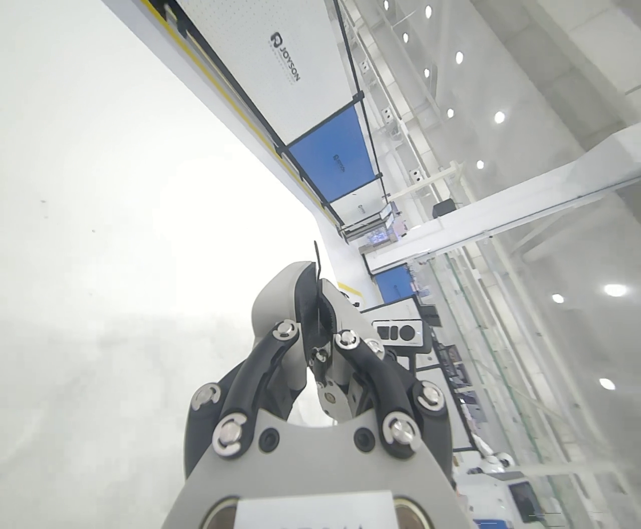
Prompt: Estimate the camera's range to the spot at pixel column 534, row 348. Reply in plain English.
Response: Approximately 3.59 meters.

Prompt: Has the spot at pixel column 89, row 324 got more than 0.24 meters of space between it and the camera? (Y/N)
Response: N

Prompt: Which is farther out, the spot at pixel column 572, row 138 or the spot at pixel column 297, row 117? Reply in plain English.
Response: The more distant is the spot at pixel column 572, row 138.

Prompt: Is it more than 2 meters from the camera to the spot at pixel column 458, row 311? (Y/N)
Response: Y

Prompt: Less than 6 meters from the camera: is that where the spot at pixel column 484, row 224 is? (Y/N)
Response: Y

